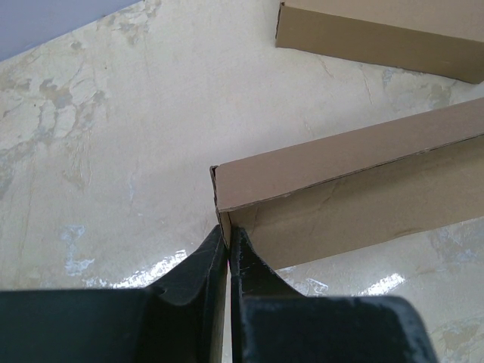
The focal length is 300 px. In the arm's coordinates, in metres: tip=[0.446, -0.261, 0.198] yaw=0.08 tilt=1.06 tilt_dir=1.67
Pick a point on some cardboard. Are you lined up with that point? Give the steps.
Cardboard: pixel (434, 37)
Going straight down, the gripper lands at: (242, 242)
Error right in the image ≈ 0.208 m
Error up in the image ≈ 0.213 m
Image right, in the arm's axes = (cos(yaw), sin(yaw)) = (cos(0.08), sin(0.08)) = (0.997, 0.080)
Image up, in the arm's axes = (-sin(yaw), cos(yaw)) = (-0.080, 0.997)
Move = error right × image right + error up × image up = 0.208 × (0.997, 0.080) + 0.213 × (-0.080, 0.997) = (0.190, 0.229) m
Target = tip + move = (0.446, -0.261) + (0.190, 0.229) = (0.636, -0.032) m
Distance to move = √(0.190² + 0.229²) = 0.298 m
Lined up (within 0.02 m)? 0.298 ≥ 0.02, so no
